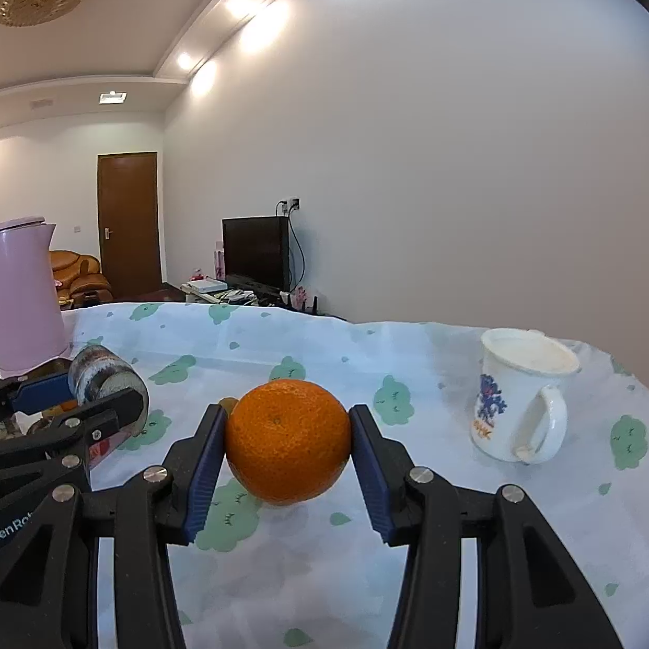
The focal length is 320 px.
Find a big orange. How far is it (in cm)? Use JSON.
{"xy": [288, 432], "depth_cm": 9.9}
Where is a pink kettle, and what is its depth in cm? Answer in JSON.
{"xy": [24, 326], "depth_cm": 34.7}
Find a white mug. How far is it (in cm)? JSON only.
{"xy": [521, 407], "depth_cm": 19.6}
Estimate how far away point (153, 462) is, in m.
0.234
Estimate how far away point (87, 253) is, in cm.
356.1
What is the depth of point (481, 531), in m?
0.059
